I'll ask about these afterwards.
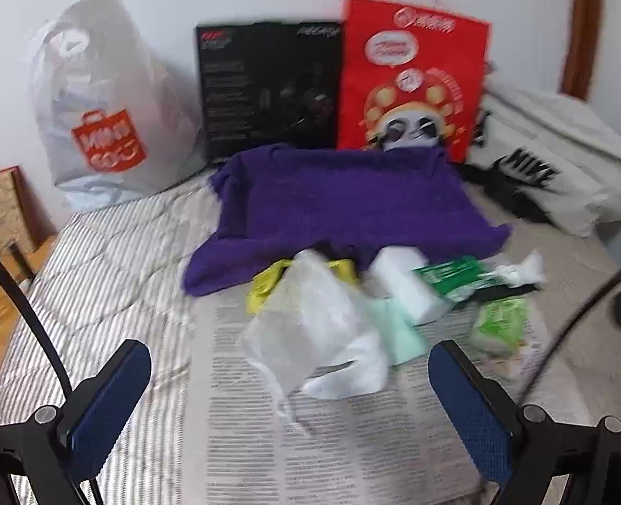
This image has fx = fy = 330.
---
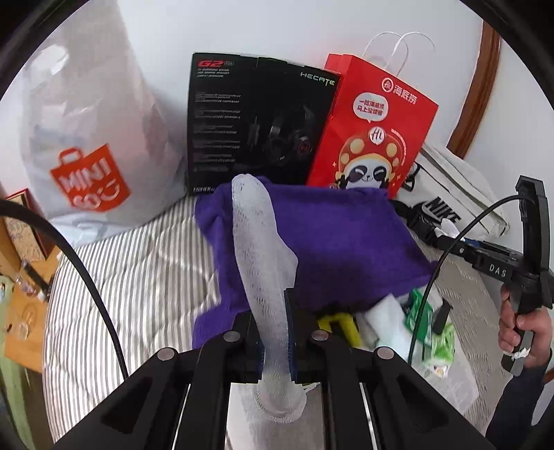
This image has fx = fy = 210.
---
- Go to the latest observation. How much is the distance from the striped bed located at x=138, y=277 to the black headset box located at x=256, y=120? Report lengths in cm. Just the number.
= 26.5
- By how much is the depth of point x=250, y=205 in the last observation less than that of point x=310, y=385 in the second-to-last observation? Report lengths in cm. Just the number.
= 13.5
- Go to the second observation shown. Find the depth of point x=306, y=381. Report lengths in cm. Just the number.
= 6.3
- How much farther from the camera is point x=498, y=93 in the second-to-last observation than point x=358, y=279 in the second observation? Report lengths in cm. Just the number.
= 14.4
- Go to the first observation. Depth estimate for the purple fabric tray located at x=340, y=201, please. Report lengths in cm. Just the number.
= 45.0
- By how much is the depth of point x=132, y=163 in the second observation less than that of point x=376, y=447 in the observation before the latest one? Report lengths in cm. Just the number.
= 2.9
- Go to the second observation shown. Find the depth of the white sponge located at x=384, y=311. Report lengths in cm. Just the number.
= 21.4
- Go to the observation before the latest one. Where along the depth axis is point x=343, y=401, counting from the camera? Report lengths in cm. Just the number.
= 25.1
